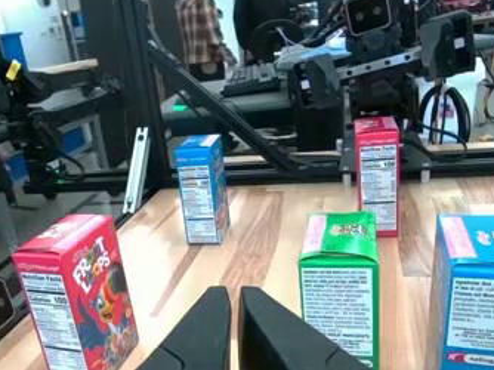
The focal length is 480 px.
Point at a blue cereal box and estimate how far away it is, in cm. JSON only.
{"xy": [204, 206], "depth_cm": 56.7}
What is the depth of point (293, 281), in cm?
47.4
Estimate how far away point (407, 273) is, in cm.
45.4
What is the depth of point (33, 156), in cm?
89.4
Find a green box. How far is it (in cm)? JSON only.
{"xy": [339, 274], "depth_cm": 25.7}
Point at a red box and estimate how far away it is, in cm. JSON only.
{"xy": [70, 268], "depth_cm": 32.9}
